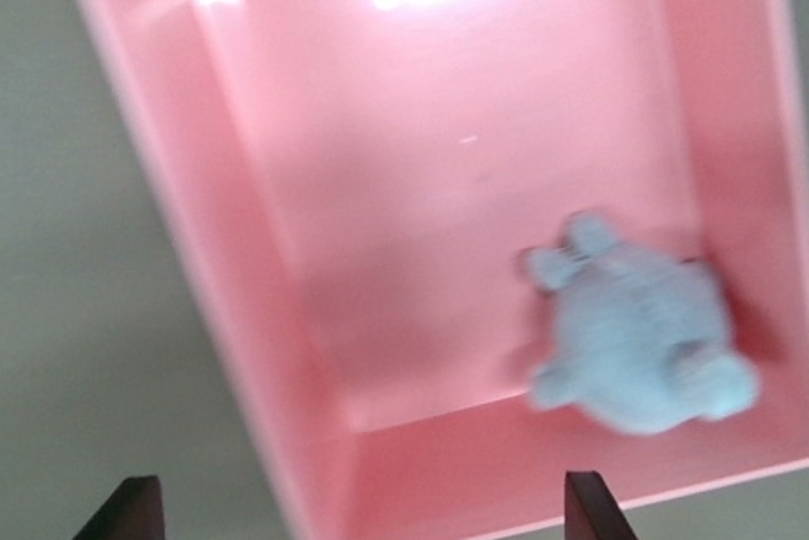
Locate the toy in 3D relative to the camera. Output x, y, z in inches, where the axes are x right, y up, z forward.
[4.2, -2.2, 12.2]
